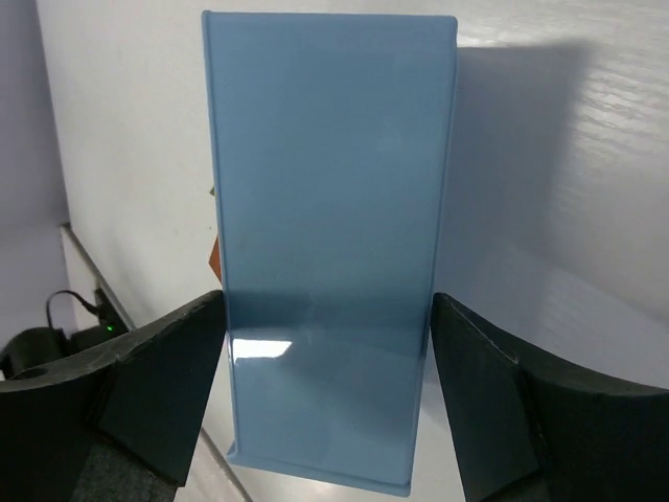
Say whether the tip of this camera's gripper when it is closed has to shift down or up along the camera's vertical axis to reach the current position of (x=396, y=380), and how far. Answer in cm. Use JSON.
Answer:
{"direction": "down", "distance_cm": 2.7}

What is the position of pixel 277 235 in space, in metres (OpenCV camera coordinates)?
(-0.022, -0.004, 0.135)

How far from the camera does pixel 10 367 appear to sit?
555 mm

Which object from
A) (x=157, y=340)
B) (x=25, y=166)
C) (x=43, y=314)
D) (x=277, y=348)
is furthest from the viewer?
(x=43, y=314)

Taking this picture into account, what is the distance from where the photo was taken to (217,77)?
12.3 cm

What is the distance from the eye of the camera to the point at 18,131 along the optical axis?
669mm

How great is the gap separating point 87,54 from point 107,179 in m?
0.147

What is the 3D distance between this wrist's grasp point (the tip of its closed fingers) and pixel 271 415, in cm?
5.0

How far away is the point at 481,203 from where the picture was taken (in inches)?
6.72

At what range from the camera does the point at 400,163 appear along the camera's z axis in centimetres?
12.1

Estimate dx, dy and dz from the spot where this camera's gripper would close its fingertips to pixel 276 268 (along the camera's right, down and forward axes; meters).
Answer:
(-0.017, -0.012, -0.011)

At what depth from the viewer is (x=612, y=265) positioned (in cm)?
14.1

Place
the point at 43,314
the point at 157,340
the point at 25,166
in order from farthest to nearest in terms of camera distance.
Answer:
the point at 43,314 → the point at 25,166 → the point at 157,340

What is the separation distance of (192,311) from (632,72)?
0.151 metres

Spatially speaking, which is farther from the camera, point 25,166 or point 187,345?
point 25,166

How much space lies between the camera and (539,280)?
16.1cm

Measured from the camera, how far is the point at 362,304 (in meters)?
0.136

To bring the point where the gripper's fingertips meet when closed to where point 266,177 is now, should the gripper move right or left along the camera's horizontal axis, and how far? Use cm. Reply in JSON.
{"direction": "left", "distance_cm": 1.9}

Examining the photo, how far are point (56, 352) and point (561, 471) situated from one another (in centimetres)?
66.6

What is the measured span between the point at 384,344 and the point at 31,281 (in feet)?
3.032

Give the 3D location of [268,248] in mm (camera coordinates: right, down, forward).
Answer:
(-25, 0, 136)

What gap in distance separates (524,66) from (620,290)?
0.282 ft

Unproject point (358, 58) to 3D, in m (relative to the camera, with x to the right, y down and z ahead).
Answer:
(0.004, -0.053, 0.115)

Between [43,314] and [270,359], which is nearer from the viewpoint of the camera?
[270,359]

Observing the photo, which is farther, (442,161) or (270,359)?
(270,359)

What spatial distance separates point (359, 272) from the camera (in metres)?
0.133

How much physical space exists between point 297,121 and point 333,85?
1.5cm
